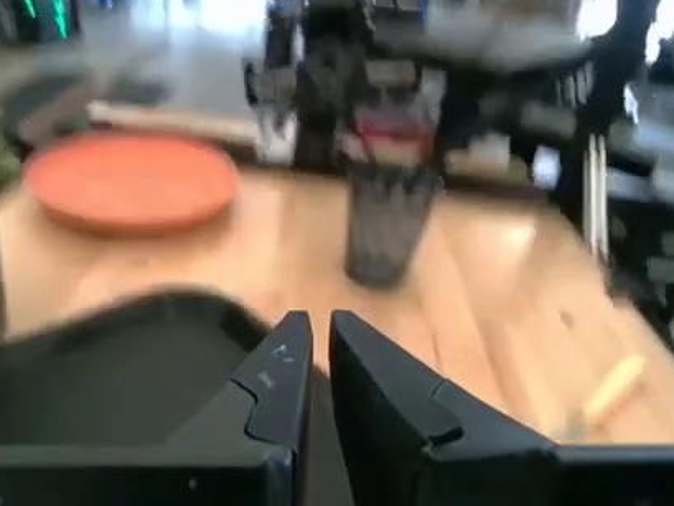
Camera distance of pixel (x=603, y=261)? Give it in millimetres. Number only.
667
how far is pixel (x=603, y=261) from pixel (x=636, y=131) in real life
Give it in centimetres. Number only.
32.5
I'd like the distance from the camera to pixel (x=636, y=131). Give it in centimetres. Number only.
87.7
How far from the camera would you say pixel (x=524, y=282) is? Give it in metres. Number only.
0.598
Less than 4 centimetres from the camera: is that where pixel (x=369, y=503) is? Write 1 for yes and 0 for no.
0
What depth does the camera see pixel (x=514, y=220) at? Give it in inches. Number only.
28.5
